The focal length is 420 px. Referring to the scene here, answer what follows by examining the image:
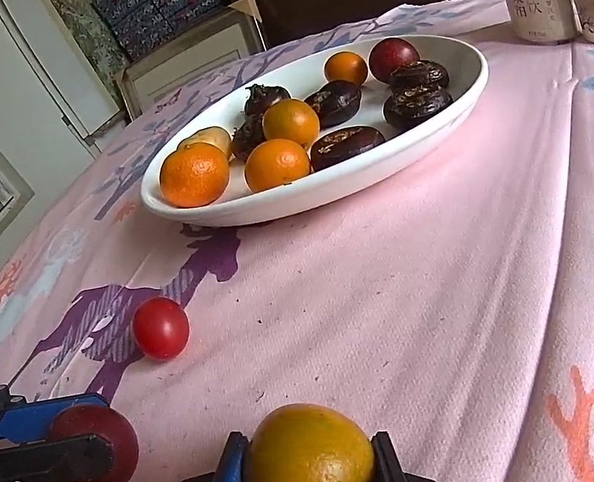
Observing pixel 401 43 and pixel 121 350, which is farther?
pixel 401 43

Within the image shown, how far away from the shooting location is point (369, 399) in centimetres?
13.3

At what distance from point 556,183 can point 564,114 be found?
7.7 centimetres

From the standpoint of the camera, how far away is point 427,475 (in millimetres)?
102

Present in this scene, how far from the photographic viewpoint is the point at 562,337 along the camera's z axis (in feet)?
0.377

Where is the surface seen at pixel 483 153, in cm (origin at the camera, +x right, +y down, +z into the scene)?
(10.0, -5.2, 21.2)

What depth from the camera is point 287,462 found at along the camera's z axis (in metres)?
0.090

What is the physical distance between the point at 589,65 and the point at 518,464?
301mm

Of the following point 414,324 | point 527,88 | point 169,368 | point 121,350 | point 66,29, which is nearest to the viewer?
point 414,324

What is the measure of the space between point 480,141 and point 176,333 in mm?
192

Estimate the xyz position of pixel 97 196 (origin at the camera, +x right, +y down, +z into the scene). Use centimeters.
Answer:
(-24.2, -6.5, 47.7)

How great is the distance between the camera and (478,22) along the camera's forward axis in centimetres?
40.5

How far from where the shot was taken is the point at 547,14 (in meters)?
0.288

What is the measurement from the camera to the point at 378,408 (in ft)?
0.421

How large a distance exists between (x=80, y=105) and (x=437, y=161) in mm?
1568

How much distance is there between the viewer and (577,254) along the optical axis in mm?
136

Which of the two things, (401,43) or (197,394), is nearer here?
(197,394)

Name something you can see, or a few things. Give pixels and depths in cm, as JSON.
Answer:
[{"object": "yellow-green orange", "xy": [312, 474], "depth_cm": 8.7}]
